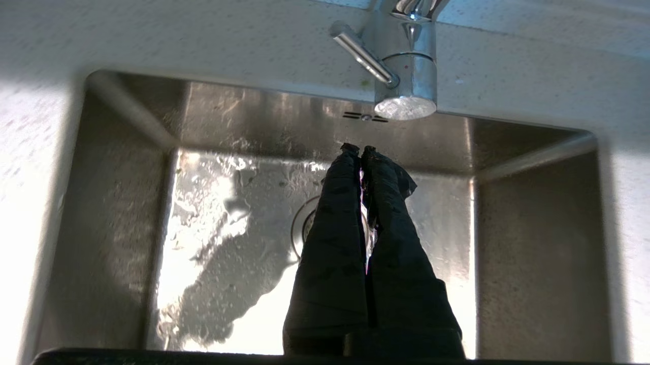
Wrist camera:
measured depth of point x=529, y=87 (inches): 12.8
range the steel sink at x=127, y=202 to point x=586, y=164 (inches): 19.5
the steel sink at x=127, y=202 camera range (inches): 14.5
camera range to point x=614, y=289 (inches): 12.2
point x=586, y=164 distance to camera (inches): 13.5
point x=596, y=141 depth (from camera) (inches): 12.9
